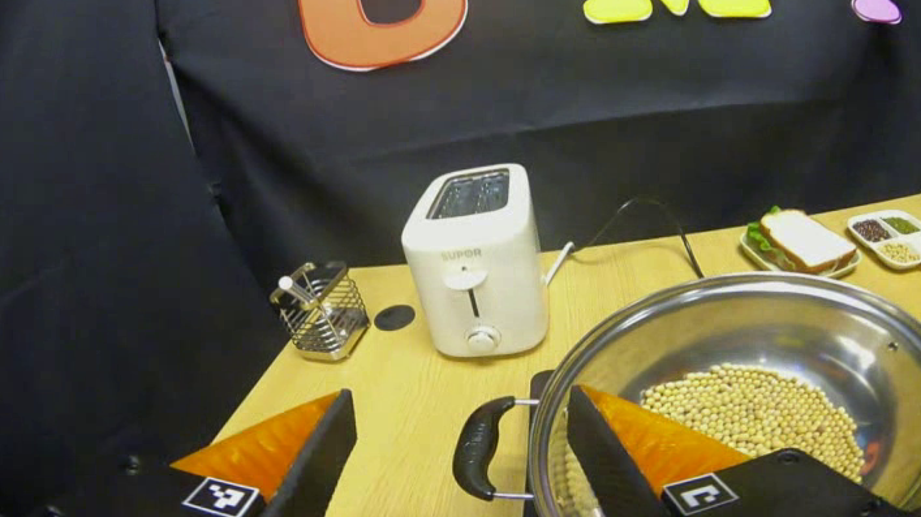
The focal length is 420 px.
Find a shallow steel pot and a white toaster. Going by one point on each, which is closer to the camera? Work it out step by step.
Shallow steel pot: pixel (792, 323), depth ≈ 23.0 cm
White toaster: pixel (468, 232), depth ≈ 34.2 cm
Comparison: 23.0 < 34.2
Closer: shallow steel pot
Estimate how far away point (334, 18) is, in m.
0.543
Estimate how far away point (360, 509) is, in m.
0.235
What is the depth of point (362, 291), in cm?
56.8
